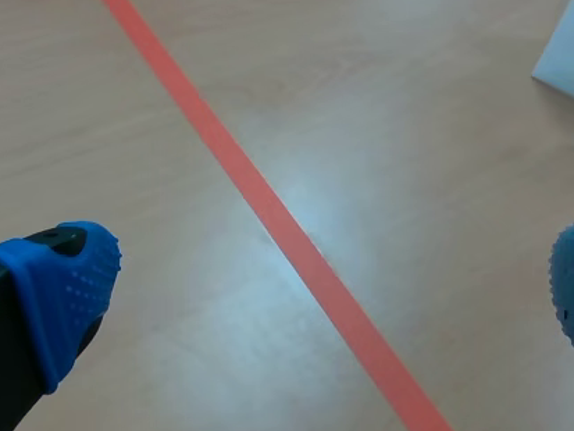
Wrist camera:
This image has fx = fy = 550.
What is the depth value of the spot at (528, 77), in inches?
about 17.4 inches
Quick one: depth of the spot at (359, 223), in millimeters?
about 344 millimeters
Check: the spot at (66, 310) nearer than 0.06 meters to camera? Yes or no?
no
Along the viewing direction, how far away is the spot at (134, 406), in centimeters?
about 27.0 centimeters
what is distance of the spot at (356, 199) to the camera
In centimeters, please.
about 35.5 centimeters
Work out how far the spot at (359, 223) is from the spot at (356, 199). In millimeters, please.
about 19 millimeters
